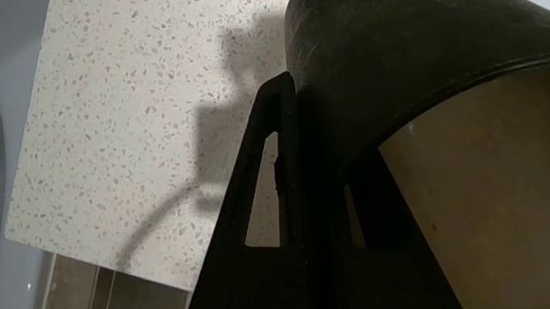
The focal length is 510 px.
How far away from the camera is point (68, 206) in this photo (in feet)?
1.299

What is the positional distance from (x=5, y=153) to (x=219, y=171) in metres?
0.409

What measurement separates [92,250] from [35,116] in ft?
0.372

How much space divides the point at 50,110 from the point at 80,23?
71mm

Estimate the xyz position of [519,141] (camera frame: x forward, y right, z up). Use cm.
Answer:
(15.9, 7.5, 0.4)

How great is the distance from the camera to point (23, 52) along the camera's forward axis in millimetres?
633

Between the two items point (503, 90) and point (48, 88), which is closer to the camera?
point (503, 90)

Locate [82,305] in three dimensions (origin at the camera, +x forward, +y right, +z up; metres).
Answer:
(0.673, -0.252, -0.196)

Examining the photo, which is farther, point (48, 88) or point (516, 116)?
point (48, 88)

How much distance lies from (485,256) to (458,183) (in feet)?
0.085

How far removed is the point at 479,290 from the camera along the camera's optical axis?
152 mm

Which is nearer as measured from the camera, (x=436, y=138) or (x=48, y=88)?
(x=436, y=138)

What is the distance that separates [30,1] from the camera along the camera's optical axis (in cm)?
62.1

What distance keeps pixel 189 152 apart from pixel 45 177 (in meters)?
0.118

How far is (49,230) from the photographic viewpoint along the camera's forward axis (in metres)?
0.400

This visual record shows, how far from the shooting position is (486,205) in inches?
6.45

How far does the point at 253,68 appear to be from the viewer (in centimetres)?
37.0

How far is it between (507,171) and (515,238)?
21mm

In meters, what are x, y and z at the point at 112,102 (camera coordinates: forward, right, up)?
(0.384, -0.125, 0.040)

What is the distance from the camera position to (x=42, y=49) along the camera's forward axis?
38.5 cm

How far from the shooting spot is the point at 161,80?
37.7 centimetres
